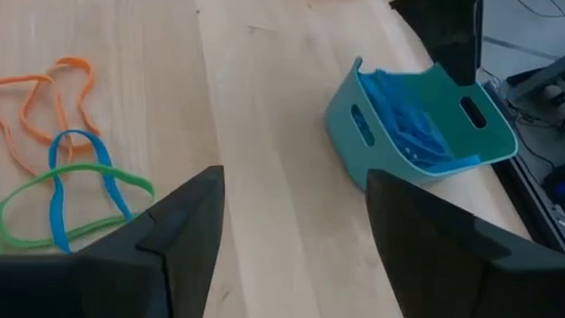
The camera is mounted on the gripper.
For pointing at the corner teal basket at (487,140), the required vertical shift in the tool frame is down.
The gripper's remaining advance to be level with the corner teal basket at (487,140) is 0.20 m.
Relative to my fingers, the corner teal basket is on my right.
